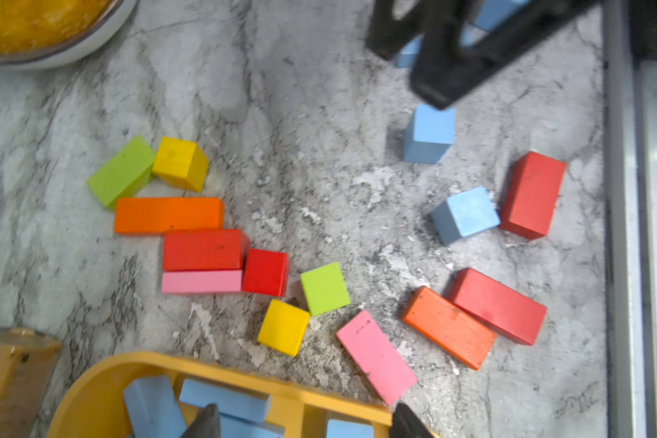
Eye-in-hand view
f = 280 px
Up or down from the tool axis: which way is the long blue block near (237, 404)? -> down
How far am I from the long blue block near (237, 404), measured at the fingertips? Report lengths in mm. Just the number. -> 110
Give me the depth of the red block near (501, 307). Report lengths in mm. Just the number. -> 203
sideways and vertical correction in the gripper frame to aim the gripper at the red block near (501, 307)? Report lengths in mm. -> right: 144; down: 34
